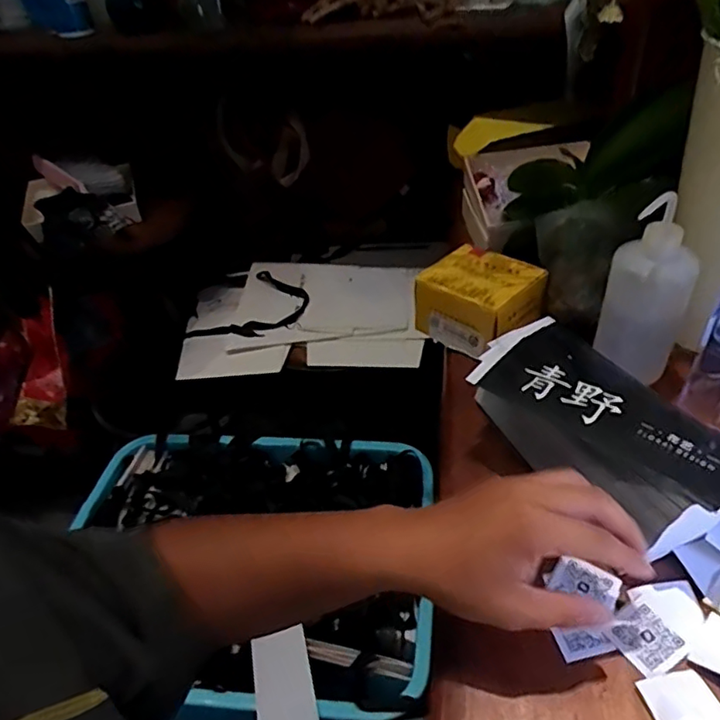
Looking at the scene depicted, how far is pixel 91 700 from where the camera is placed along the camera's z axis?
27.2 centimetres

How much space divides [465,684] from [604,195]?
1.652ft

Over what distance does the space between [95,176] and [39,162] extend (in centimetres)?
12.6

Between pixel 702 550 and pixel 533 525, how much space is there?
196mm

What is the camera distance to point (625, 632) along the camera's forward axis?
406mm

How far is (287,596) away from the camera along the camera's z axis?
40.1 centimetres

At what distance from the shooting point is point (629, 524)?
373 mm

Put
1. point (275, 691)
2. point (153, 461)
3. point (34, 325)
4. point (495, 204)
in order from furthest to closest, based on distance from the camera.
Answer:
point (34, 325), point (153, 461), point (495, 204), point (275, 691)

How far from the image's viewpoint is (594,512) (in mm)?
365

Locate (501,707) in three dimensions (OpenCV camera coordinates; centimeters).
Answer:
(9.3, 23.0, 37.7)

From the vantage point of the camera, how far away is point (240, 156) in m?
1.19

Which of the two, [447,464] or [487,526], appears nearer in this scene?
[487,526]

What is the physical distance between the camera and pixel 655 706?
0.36 meters

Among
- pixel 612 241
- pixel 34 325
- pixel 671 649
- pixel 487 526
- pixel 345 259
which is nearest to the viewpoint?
pixel 487 526

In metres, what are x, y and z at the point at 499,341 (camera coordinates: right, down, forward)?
(0.128, -0.017, 0.523)

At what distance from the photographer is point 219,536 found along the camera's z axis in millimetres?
420

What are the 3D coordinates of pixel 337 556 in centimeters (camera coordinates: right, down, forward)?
(-1.6, 13.4, 38.7)

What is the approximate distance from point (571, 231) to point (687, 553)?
1.167 ft

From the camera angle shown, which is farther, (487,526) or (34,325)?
(34,325)

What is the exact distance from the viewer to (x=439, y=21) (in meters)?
0.91

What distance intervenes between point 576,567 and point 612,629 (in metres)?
0.05

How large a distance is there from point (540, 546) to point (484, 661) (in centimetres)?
12.8

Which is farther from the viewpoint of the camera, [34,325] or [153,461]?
[34,325]
